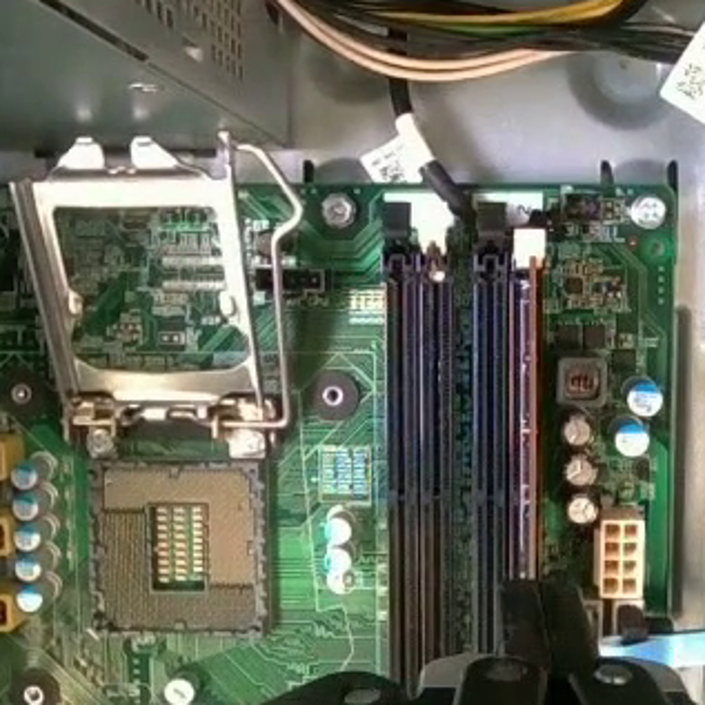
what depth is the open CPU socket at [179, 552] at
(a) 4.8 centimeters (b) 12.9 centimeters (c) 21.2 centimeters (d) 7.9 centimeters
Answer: c
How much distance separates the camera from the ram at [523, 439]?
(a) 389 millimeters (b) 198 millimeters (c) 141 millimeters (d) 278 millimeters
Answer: b
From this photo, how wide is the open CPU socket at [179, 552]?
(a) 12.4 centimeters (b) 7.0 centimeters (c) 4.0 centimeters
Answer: c
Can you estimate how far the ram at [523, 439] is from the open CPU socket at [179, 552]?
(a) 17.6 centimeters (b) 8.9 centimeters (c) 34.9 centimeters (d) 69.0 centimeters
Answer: b
